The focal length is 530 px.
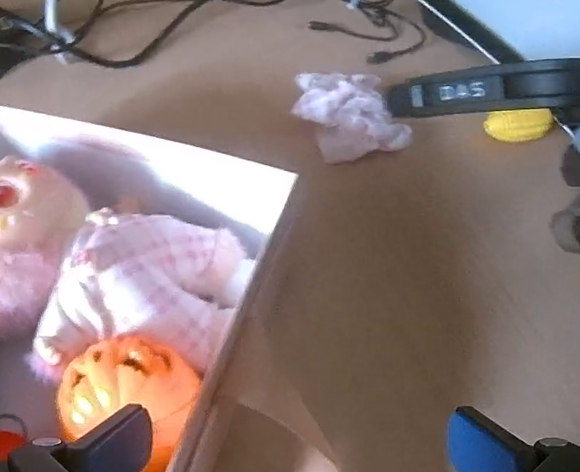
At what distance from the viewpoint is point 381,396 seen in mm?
240

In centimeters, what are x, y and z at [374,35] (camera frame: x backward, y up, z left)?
(-46.8, 18.7, -7.7)

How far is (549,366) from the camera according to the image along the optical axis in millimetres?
258

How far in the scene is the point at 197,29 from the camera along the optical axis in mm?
444

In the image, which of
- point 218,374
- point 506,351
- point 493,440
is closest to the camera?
point 493,440

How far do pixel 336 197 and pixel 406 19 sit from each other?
0.853 feet

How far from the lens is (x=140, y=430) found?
12.1cm

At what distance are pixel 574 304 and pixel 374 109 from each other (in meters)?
0.177

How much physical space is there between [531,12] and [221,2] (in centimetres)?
28.1

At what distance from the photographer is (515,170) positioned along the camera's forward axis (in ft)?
1.182

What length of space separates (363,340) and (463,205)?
0.126m

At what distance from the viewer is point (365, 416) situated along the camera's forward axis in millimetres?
233

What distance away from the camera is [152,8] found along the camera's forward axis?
0.458 m

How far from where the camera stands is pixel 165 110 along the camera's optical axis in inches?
14.38

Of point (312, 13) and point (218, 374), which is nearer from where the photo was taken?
point (218, 374)

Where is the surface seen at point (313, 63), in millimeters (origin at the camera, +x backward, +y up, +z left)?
(-423, 142, -18)

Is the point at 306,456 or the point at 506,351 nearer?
the point at 306,456

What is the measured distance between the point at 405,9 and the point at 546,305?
35.1cm

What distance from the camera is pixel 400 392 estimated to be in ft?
0.796

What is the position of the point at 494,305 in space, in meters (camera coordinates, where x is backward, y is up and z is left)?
(-0.281, -0.037, -0.113)

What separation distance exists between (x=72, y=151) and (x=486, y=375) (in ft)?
0.791

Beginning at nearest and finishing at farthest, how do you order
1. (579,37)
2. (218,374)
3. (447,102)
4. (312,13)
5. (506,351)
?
(218,374) < (447,102) < (506,351) < (579,37) < (312,13)

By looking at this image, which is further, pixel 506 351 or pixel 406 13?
pixel 406 13
